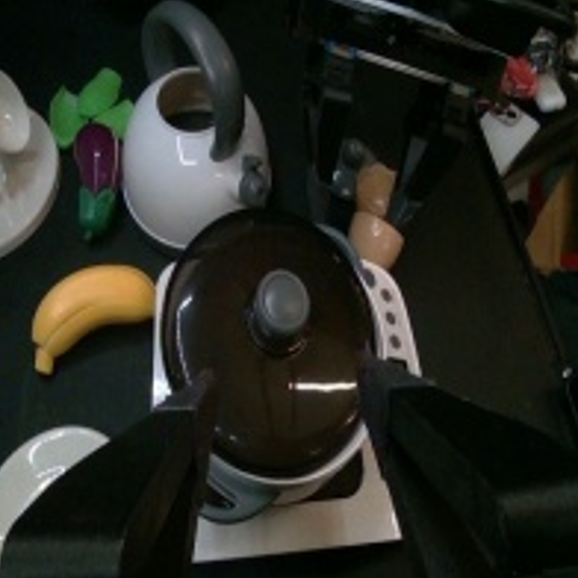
[request] How far away does the spot at (467, 193) sit from the point where this was shot?
a. 0.737 metres
b. 0.441 metres
[reply] b
[request] Give the depth of the spot at (181, 196) relative to the camera.
a. 0.326 metres
b. 0.194 metres
c. 0.546 metres
[reply] a
[request] What distance is the yellow banana at (92, 311) from the camera at?
a. 0.301 metres
b. 0.526 metres
c. 0.920 metres
[reply] a
